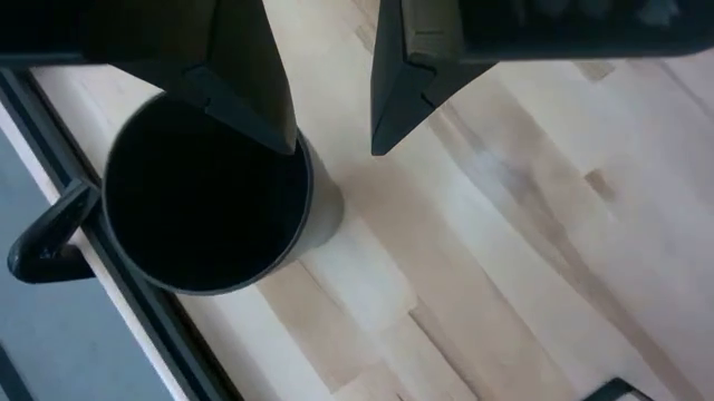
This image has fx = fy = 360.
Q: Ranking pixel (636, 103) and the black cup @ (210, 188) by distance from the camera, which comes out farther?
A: pixel (636, 103)
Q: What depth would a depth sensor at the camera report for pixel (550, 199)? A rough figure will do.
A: about 24 centimeters
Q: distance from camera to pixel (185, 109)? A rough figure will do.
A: about 14 centimeters
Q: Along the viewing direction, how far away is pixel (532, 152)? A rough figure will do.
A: about 24 centimeters
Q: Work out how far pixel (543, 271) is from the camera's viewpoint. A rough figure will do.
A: about 23 centimeters
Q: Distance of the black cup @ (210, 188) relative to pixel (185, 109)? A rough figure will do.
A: about 6 centimeters
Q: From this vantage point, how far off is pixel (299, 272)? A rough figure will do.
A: about 25 centimeters
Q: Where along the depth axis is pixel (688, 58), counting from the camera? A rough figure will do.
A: about 23 centimeters
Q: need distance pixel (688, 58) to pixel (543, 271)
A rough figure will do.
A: about 17 centimeters
